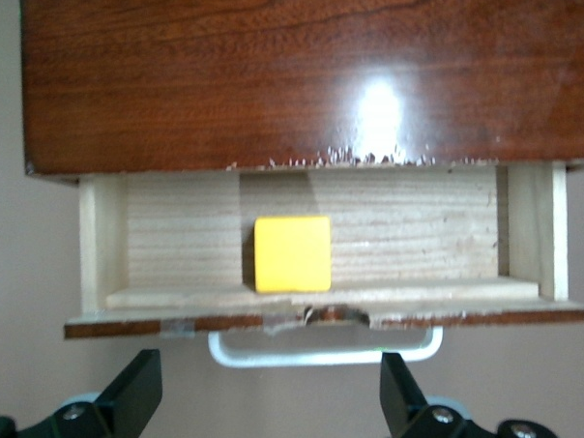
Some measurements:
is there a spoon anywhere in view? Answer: No, there's no spoon in view.
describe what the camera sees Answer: An open wooden drawer with a yellow block inside, below a glossy brown wood top, with black gripper fingers at the bottom edge.
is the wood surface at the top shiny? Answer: Yes, it has a bright light reflection on it.
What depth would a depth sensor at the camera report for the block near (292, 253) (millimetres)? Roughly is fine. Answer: Roughly 245 millimeters.
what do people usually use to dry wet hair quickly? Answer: A hair dryer
